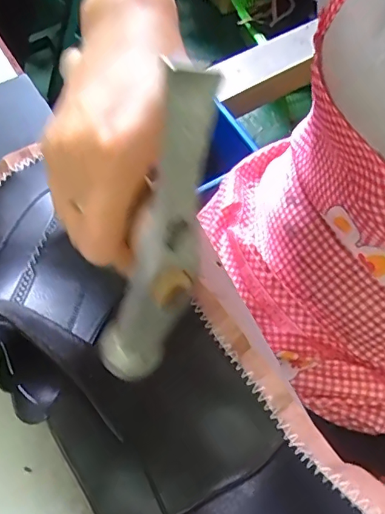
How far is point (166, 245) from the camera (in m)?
0.18
